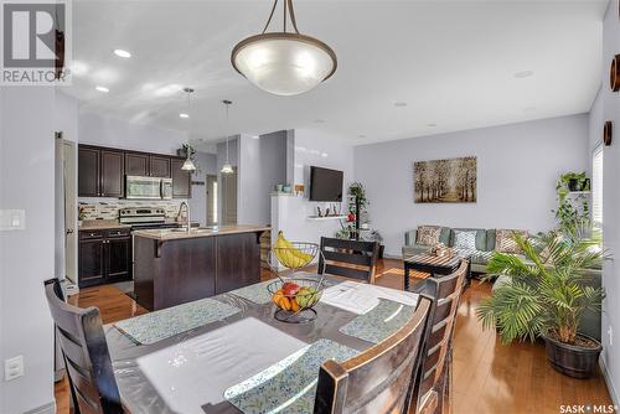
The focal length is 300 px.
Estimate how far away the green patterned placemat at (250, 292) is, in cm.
160.6
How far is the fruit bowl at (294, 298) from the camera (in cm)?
129.1
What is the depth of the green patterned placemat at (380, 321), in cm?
129.2
